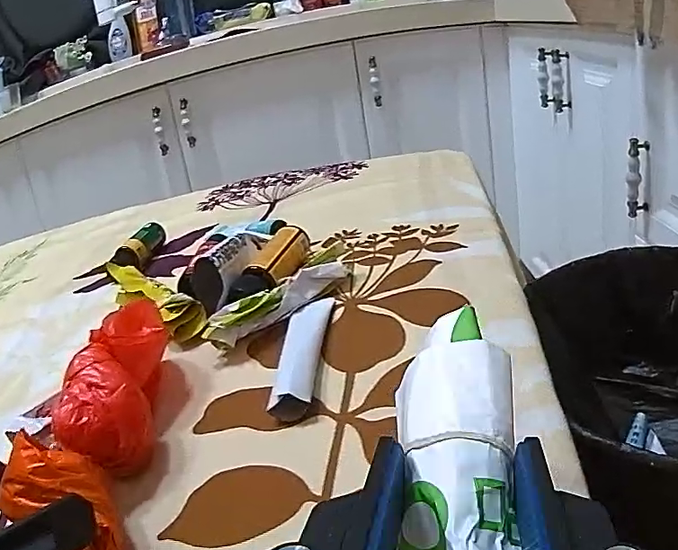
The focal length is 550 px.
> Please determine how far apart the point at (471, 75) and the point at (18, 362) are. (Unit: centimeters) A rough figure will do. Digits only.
114
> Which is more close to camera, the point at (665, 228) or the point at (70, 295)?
point at (70, 295)
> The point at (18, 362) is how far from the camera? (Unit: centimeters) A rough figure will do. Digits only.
32
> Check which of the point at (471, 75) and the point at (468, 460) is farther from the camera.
point at (471, 75)
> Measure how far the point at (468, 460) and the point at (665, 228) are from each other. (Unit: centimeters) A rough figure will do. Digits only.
69
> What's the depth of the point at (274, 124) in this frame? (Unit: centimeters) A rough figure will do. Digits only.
125
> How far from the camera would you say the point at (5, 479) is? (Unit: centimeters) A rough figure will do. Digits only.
16
